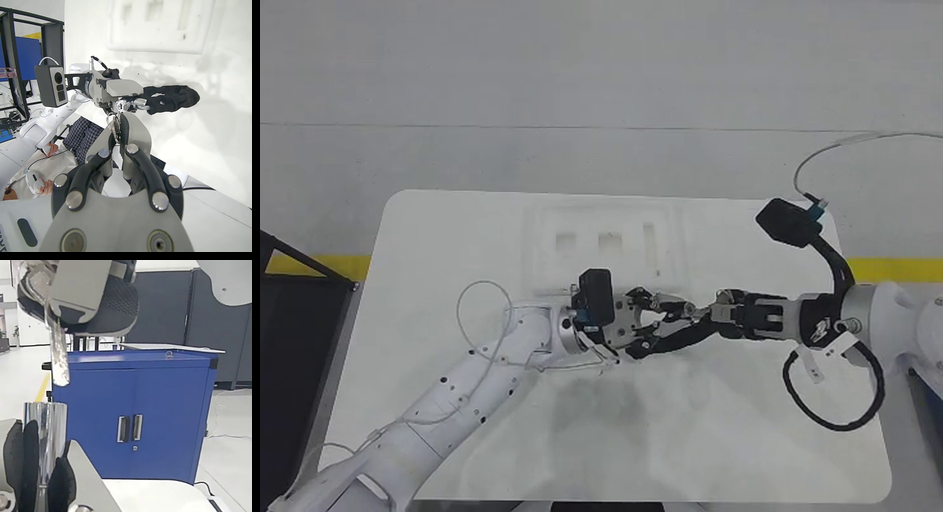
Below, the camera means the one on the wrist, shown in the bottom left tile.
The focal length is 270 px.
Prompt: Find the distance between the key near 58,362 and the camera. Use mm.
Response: 118mm.

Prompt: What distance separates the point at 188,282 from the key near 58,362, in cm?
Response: 456.7cm.

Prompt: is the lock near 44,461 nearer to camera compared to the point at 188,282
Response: Yes.

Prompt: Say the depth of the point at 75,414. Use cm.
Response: 107.9cm.

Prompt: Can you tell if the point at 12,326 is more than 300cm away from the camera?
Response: Yes.

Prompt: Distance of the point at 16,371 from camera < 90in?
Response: No.

